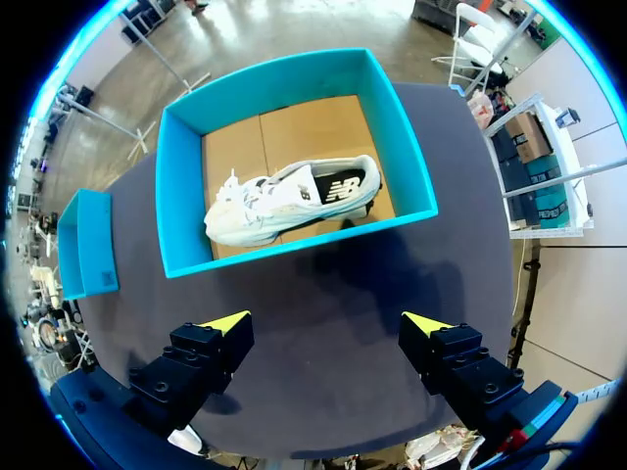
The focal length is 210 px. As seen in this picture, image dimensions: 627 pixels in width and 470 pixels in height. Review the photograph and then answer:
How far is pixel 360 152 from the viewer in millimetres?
359

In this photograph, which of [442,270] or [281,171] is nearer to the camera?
[281,171]

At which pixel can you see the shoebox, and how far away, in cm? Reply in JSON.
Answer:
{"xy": [294, 117], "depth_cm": 35.9}

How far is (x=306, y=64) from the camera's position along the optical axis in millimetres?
247

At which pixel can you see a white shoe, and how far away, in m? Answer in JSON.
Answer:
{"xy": [283, 202], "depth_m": 0.254}

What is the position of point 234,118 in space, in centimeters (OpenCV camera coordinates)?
(-19.4, -25.5, 34.5)

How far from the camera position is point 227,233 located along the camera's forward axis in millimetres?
295

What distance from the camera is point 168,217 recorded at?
0.243 meters

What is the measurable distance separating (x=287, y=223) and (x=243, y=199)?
0.072m

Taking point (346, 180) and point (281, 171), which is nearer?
point (281, 171)

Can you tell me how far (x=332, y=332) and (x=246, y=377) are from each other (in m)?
0.232

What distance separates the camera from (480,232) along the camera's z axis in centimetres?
36.4

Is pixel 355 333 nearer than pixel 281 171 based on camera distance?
No

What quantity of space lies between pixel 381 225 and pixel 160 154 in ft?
1.136

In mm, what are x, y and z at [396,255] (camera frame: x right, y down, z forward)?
(126, 26, 363)

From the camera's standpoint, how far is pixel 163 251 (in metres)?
0.223

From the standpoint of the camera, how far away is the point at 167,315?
1.185 feet

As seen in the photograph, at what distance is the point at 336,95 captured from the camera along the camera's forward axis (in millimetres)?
353

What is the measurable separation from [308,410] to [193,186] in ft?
1.787
